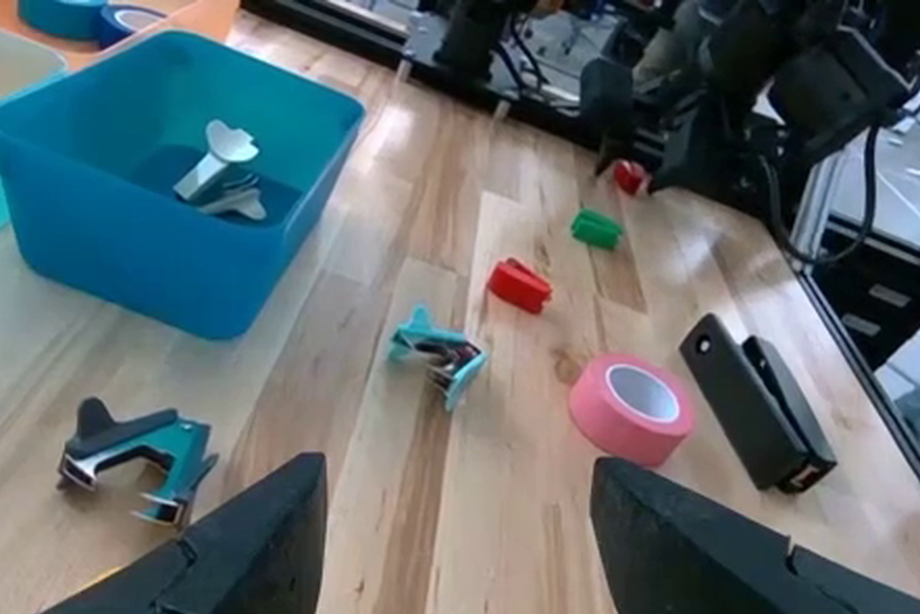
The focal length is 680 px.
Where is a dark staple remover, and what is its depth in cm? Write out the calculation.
Pixel: (138, 452)
Opposite edges: (75, 424), (200, 482)
Span in pixels = sqrt((200 - 75)^2 + (482 - 424)^2) = 138 px
Real span ≈ 4.6 cm
Depth = focal length * real span / span in pixels = 680 * 4.6 / 138 = 22.7 cm
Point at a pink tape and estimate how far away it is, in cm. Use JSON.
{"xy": [633, 406], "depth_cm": 35.9}
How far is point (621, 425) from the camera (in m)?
0.340
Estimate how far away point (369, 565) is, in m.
0.254
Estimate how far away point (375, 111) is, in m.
0.593
